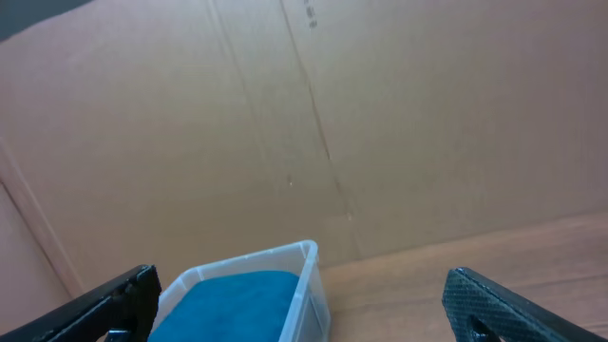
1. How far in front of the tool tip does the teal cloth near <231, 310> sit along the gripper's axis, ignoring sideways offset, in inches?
It's 9.4 in.
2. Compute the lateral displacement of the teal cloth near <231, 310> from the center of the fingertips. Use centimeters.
10.0 cm to the left, approximately.
